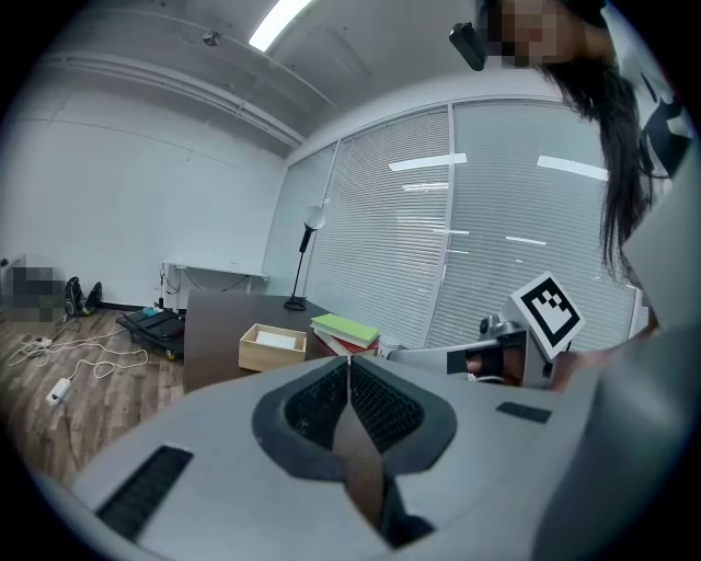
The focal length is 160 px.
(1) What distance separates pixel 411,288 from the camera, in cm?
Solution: 88.6 centimetres.
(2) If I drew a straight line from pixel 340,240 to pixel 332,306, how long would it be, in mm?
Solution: 517 millimetres.
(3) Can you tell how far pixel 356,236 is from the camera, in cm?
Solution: 118.2 centimetres.
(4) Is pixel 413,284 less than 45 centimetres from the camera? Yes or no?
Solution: No.
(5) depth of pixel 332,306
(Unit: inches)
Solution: 49.2 inches.
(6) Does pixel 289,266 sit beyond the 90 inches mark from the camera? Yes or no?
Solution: No.
